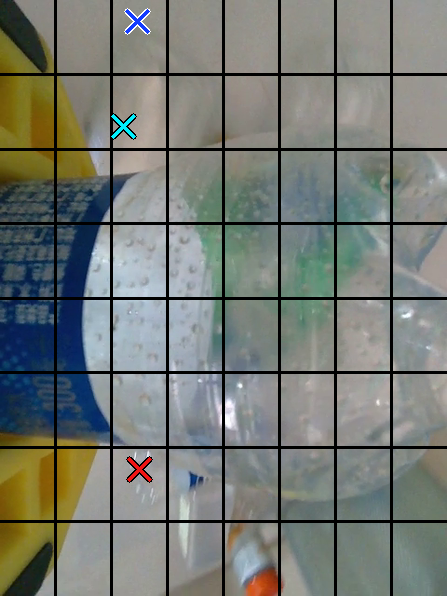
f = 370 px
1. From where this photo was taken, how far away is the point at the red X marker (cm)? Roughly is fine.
approx. 41 cm
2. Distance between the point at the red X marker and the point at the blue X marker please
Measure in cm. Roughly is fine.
approx. 41 cm
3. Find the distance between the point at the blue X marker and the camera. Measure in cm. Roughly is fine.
approx. 21 cm
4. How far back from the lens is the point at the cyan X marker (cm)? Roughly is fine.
approx. 23 cm
